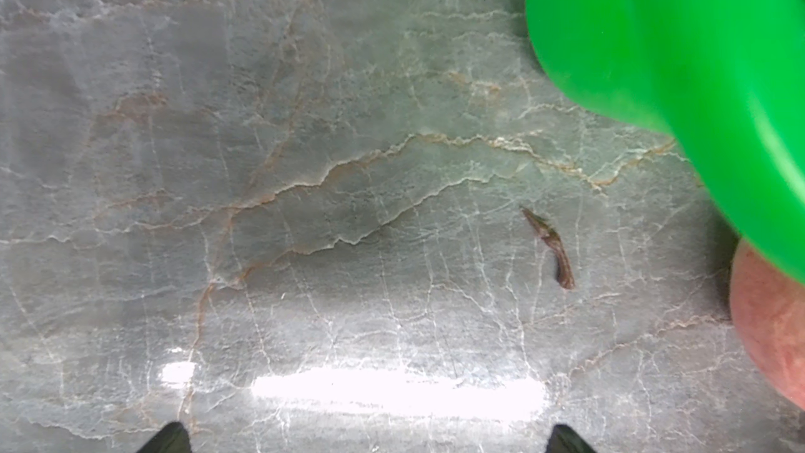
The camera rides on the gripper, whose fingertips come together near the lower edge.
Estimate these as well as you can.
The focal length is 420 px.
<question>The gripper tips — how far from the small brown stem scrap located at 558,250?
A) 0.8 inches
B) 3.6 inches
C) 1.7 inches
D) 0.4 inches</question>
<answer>B</answer>
